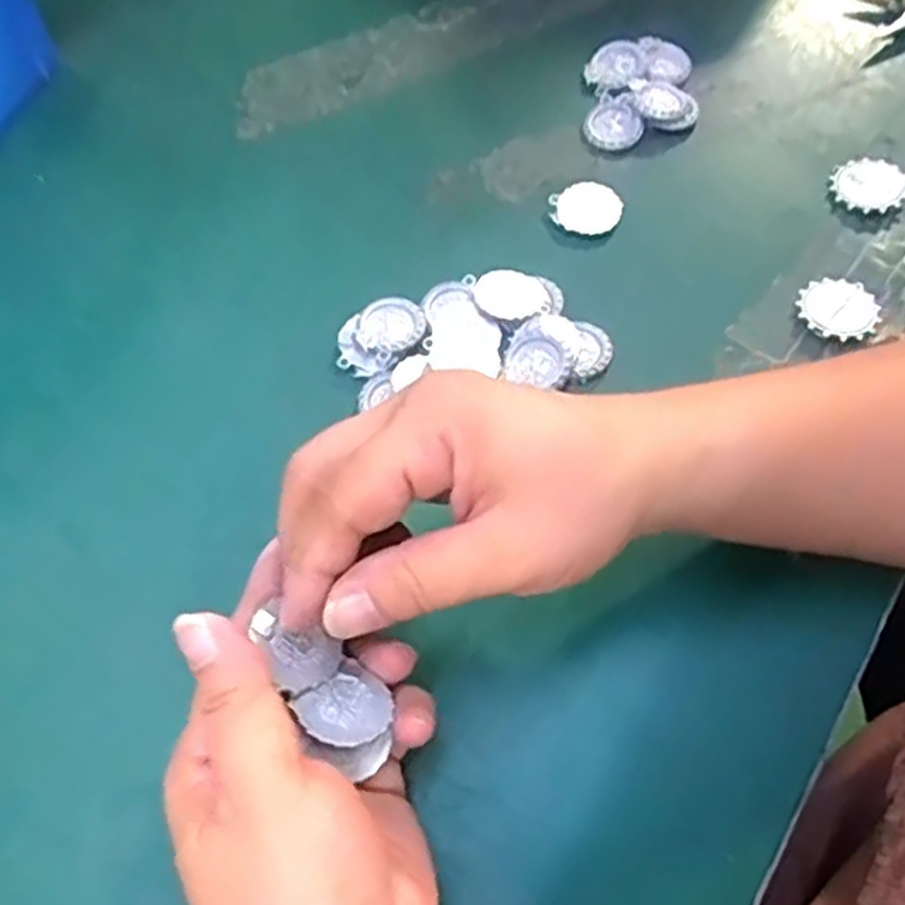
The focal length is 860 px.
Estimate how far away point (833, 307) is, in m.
0.366
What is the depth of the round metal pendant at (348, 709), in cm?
25.2
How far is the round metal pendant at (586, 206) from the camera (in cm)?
38.9
